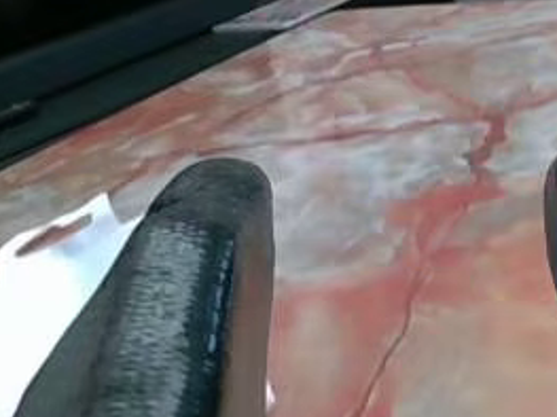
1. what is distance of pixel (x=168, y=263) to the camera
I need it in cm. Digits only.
7.0
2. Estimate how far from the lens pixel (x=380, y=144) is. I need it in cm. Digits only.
50.1
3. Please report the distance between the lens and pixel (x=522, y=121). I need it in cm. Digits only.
48.5
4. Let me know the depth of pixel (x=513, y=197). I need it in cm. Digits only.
39.7
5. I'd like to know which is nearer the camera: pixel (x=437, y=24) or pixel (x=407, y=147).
pixel (x=407, y=147)
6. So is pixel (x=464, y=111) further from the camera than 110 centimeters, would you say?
Nope
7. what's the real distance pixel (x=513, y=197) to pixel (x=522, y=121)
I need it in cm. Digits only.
10.3
